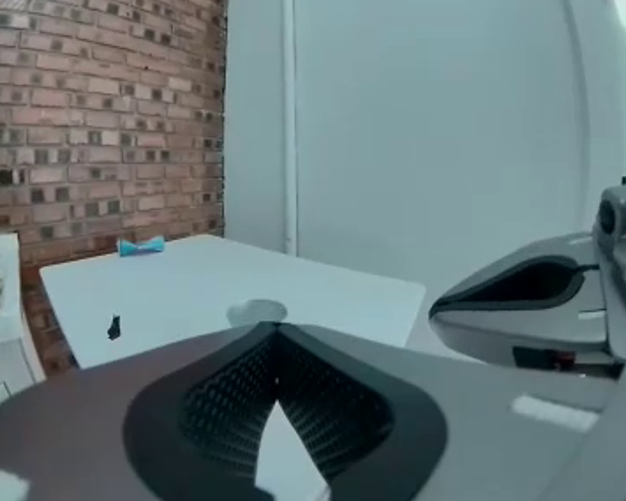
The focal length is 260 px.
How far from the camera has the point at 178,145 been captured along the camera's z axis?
3.000ft

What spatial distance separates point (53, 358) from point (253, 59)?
55.42 inches

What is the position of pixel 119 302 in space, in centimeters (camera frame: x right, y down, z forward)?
(-37.1, 11.9, 44.6)

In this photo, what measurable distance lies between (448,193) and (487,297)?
635 mm

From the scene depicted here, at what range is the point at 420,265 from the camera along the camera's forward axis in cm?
80.7

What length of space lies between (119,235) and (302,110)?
811mm

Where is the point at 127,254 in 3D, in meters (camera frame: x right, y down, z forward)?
(-0.537, 0.034, 0.676)

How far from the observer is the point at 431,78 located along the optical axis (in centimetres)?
62.8

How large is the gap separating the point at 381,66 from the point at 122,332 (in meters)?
0.924

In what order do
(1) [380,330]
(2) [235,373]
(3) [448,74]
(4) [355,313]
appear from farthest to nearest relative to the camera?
1. (3) [448,74]
2. (4) [355,313]
3. (1) [380,330]
4. (2) [235,373]

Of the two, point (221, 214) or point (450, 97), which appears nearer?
point (450, 97)

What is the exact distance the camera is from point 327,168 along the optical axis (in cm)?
87.7

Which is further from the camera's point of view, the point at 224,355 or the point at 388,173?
the point at 388,173

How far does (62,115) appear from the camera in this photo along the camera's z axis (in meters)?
0.526

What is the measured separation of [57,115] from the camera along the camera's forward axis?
512 millimetres

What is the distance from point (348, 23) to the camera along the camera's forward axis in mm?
678

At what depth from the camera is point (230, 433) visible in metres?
0.076

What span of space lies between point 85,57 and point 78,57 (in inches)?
0.95

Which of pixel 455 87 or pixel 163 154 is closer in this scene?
pixel 455 87

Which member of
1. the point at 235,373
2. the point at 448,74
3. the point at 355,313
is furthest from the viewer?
the point at 448,74

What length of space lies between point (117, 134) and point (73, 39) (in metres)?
0.363

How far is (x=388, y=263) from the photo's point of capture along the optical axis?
85.9cm

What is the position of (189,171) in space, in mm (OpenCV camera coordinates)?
(-513, -316, 992)
